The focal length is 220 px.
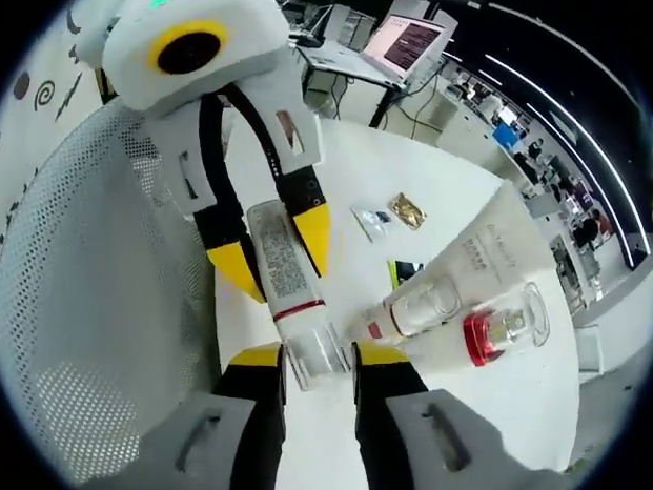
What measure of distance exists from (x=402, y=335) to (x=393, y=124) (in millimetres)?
3034

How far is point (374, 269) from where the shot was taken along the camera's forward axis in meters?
0.269

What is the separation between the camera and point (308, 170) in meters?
0.110

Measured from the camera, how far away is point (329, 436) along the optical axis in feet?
0.488

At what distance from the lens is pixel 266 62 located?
0.244ft

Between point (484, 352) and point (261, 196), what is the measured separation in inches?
11.32

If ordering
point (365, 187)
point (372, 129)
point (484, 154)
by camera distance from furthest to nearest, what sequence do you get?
point (484, 154) > point (372, 129) > point (365, 187)

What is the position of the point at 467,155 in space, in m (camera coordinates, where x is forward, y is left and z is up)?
(2.091, -1.671, 1.062)

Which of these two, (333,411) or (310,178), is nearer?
(310,178)

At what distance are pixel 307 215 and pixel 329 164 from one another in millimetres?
271

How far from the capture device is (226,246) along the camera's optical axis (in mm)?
109

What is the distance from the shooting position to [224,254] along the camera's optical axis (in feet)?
0.361

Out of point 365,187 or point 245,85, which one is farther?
point 365,187

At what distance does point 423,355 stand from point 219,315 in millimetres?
180

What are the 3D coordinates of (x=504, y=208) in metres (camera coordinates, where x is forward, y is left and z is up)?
(0.100, -0.106, 0.022)

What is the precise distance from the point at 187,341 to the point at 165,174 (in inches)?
6.13

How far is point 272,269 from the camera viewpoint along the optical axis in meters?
0.115

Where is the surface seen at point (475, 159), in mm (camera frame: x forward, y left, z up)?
(1994, -1718, 982)

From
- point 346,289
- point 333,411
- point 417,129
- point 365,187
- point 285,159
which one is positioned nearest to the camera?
point 285,159

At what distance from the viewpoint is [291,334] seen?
95mm

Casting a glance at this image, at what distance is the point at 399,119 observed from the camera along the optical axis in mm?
2769

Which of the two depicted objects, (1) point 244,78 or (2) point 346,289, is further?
(2) point 346,289

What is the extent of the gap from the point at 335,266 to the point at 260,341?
0.388 ft
